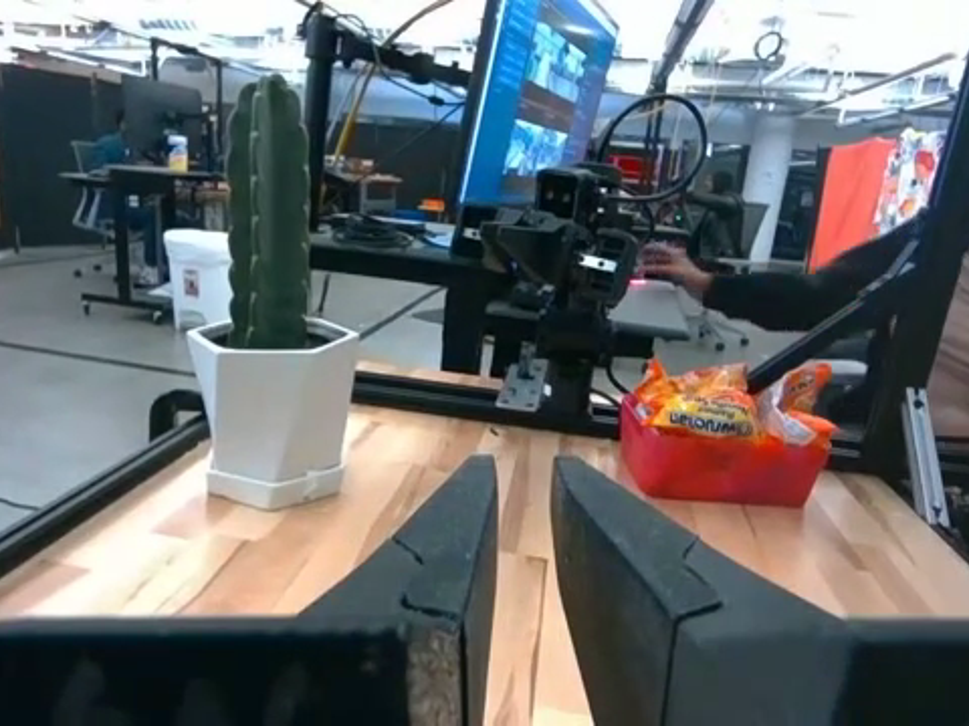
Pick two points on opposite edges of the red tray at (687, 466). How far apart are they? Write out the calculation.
Actual size ≈ 18.6 cm
Edge pixels: (620, 440), (809, 491)
Size in the image = √((809 - 620)² + (491 - 440)²) = 196 px
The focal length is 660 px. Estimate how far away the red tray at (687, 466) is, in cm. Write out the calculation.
Distance = focal length × actual size / size in the image = 660 × 18.6 / 196 = 62.6 cm
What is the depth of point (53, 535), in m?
0.480
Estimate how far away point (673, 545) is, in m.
0.073
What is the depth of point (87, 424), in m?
2.735
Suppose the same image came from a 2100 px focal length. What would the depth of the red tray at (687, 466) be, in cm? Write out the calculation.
Distance = focal length × actual size / size in the image = 2100 × 18.6 / 196 = 199.3 cm
